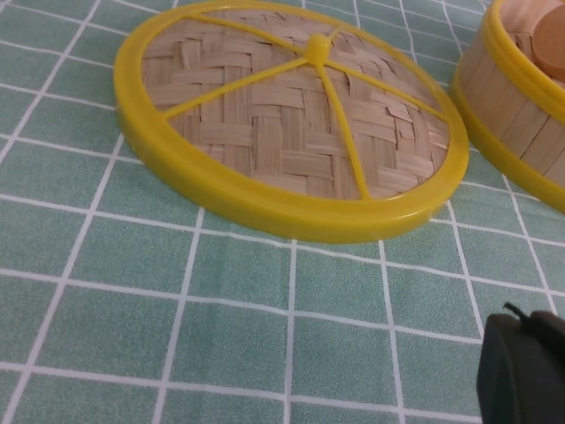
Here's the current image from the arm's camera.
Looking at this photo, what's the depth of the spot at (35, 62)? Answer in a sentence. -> It's 31.4 cm away.
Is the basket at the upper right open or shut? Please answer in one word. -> Open
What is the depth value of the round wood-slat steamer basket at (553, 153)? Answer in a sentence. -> I'd say 32.4 cm.
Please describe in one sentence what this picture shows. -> A round woven lid with a yellow rim lies beside a yellow-rimmed, wood-sided basket on a green surface with a grid of white lines, with part of a dark gripper visible at the lower right.
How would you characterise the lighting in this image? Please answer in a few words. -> Soft and somewhat dim
